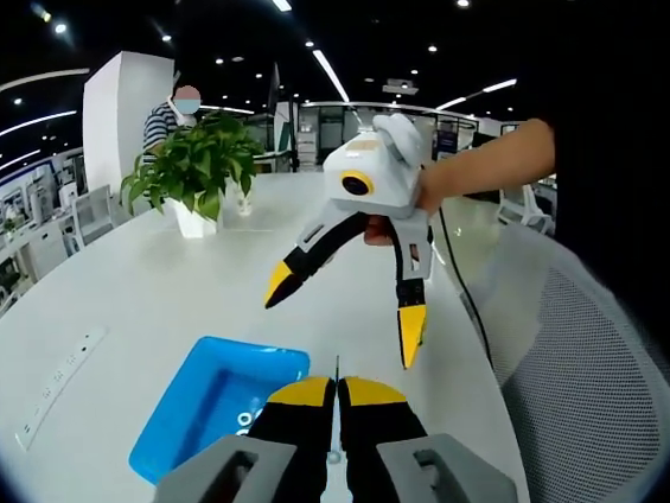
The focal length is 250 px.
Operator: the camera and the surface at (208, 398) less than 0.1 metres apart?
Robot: No
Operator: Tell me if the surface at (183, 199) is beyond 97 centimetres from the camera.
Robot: No
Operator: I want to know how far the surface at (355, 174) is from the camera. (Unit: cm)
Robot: The distance between the lens and the surface at (355, 174) is 18.4 centimetres.
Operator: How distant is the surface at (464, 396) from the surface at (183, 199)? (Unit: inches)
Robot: Straight-line distance, the surface at (183, 199) to the surface at (464, 396): 24.3 inches.
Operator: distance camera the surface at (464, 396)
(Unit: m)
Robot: The estimated depth of the surface at (464, 396) from the camera is 0.211 metres.
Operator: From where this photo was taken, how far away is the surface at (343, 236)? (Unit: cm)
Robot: From the viewpoint of this photo, the surface at (343, 236) is 23.8 centimetres away.
